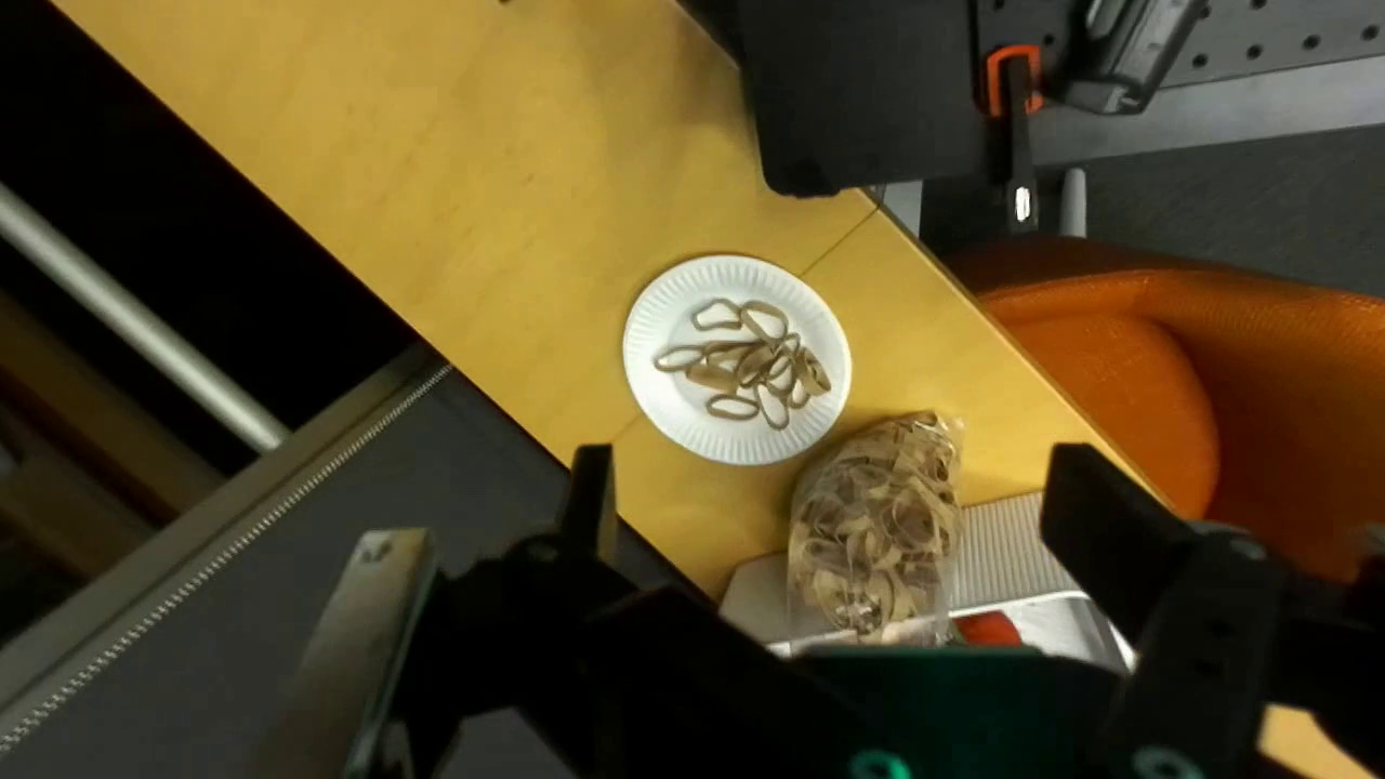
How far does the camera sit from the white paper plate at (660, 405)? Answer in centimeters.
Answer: Around 83.6cm.
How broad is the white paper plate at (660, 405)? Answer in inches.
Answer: Around 9.1in.
